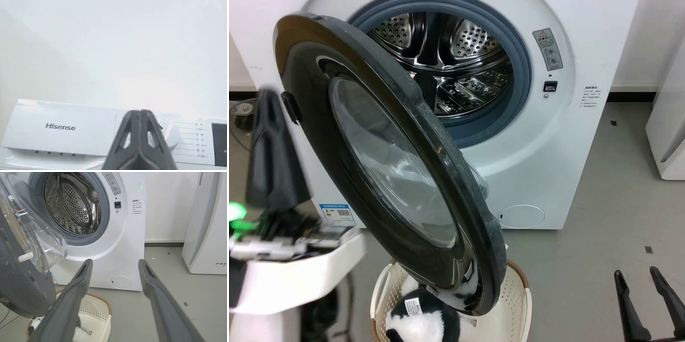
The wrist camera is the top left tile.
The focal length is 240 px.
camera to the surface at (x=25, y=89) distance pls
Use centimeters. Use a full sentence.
The surface at (x=25, y=89) is at a depth of 99.9 cm.
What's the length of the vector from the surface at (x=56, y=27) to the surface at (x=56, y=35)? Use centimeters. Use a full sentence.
The estimated distance from the surface at (x=56, y=35) to the surface at (x=56, y=27) is 3.7 cm.
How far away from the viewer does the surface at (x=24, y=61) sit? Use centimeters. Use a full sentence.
The surface at (x=24, y=61) sits 103.8 cm from the camera.
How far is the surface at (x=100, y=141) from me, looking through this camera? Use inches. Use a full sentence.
The estimated depth of the surface at (x=100, y=141) from the camera is 18.7 in.
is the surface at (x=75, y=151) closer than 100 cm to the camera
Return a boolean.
true
